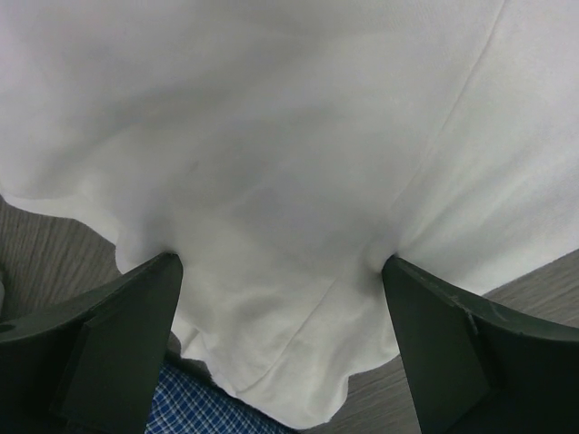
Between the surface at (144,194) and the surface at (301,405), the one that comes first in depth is the surface at (144,194).
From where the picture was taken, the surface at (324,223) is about 5.3 inches away.
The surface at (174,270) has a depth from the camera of 5.4 inches.
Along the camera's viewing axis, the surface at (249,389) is 7.3 inches out.
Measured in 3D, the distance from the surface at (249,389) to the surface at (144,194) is 4.5 inches.
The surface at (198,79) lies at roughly 4.4 inches from the camera.
